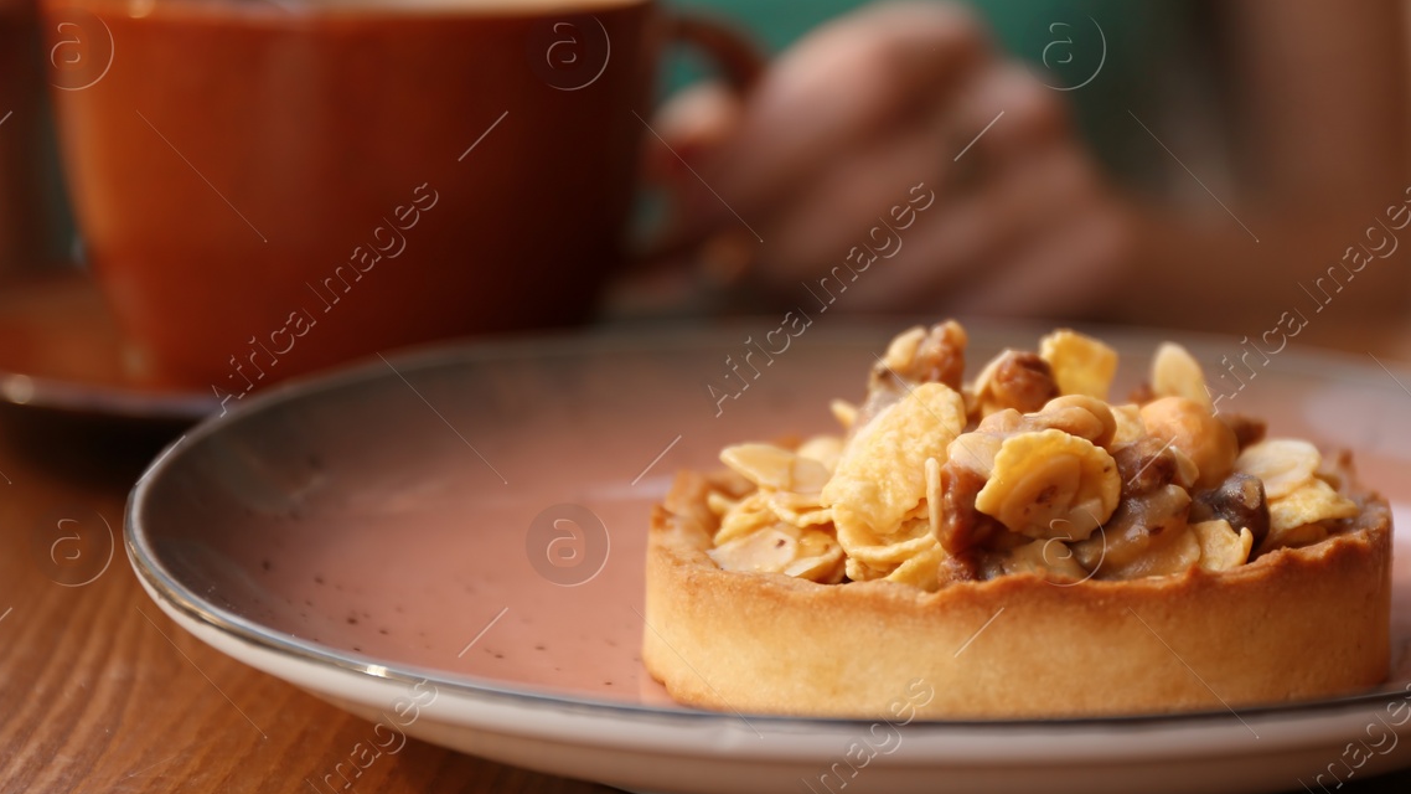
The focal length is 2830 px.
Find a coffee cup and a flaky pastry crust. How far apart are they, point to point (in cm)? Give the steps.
Coffee cup: at (356, 148), depth ≈ 48.2 cm
Flaky pastry crust: at (1019, 634), depth ≈ 33.4 cm
Offset in the image plane ≈ 12.1 cm
Depth offset = 48.2 - 33.4 = 14.8 cm
Straight-line distance = sqrt(offset in the image plane^2 + depth offset^2) = sqrt(12.1^2 + 14.8^2) = 19.1 cm
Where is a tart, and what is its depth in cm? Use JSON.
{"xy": [1019, 552], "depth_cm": 34.9}
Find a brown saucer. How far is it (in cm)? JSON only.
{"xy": [31, 350], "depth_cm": 52.1}
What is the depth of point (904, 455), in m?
0.359
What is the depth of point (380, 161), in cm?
48.4
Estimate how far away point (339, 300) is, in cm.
49.4
